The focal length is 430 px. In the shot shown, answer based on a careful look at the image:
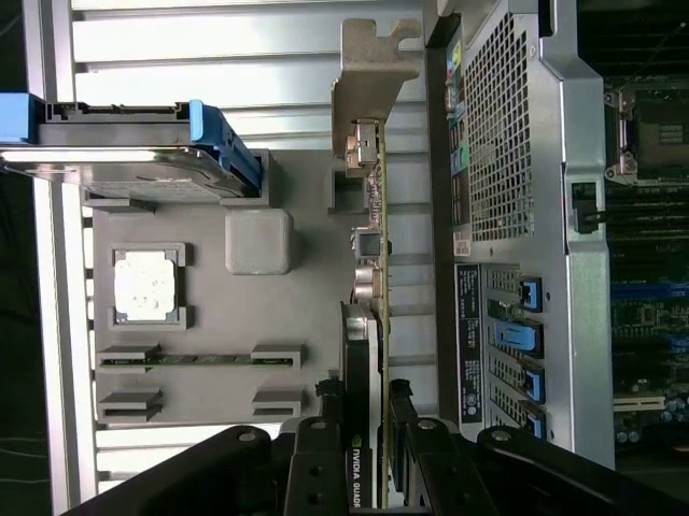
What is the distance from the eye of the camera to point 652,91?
31.2 cm

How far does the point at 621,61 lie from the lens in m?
0.31

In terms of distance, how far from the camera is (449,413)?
320mm

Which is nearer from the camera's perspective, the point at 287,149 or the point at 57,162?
the point at 57,162

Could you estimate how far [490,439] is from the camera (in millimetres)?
101

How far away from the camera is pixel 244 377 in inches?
12.82

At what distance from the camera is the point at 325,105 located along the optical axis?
32.9 centimetres

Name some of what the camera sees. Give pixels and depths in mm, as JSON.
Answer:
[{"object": "grey fixture", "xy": [216, 312], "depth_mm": 325}, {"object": "gpu", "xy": [366, 323], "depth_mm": 143}, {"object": "square processor", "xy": [146, 288], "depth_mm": 308}, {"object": "narrow memory stick", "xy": [199, 360], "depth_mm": 307}, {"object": "blue caddy", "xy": [140, 161], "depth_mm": 180}]

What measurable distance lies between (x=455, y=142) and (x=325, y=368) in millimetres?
194

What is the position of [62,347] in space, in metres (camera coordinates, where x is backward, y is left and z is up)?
(-0.329, 0.220, -0.066)

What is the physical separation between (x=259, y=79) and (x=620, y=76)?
27.1 cm

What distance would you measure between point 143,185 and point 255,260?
3.89 inches

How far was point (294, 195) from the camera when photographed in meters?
0.33

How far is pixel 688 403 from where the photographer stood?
1.043ft

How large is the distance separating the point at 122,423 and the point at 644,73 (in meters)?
0.47

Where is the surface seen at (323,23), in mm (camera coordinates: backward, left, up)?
(-326, 15, 187)

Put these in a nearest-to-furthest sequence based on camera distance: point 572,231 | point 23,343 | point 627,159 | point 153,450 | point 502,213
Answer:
point 572,231 → point 502,213 → point 627,159 → point 153,450 → point 23,343

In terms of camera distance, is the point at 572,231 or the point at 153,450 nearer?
the point at 572,231
